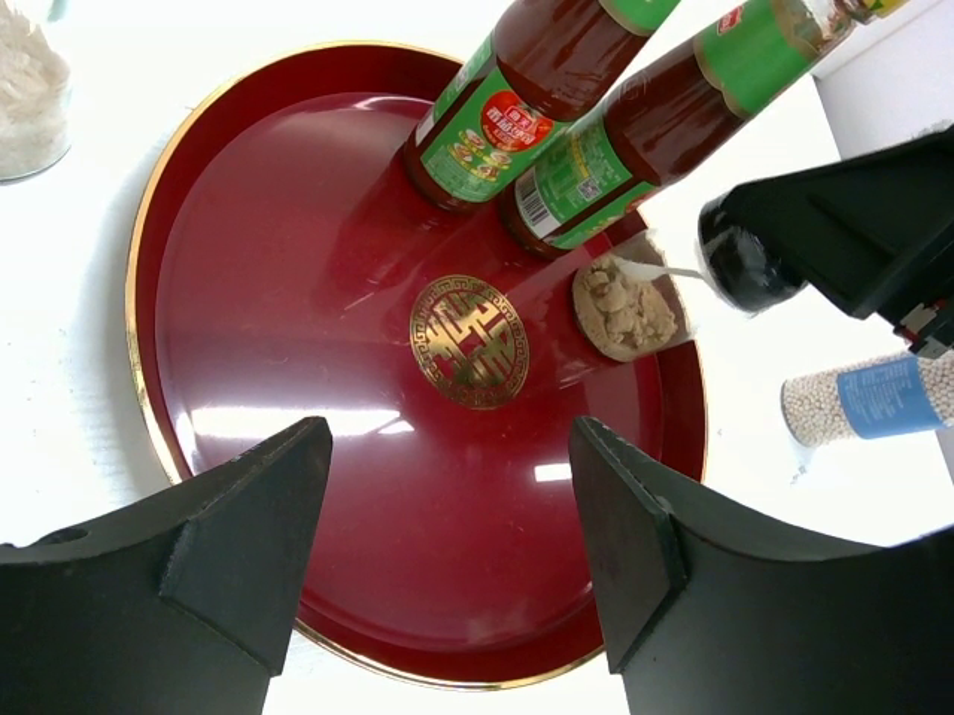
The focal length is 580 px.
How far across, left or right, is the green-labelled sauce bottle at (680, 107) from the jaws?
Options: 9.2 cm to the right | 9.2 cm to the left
9.2 cm to the right
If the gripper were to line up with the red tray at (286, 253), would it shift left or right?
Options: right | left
left
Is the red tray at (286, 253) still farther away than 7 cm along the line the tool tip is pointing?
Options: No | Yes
Yes
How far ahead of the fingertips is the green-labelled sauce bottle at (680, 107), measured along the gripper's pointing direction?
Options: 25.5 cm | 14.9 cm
14.9 cm
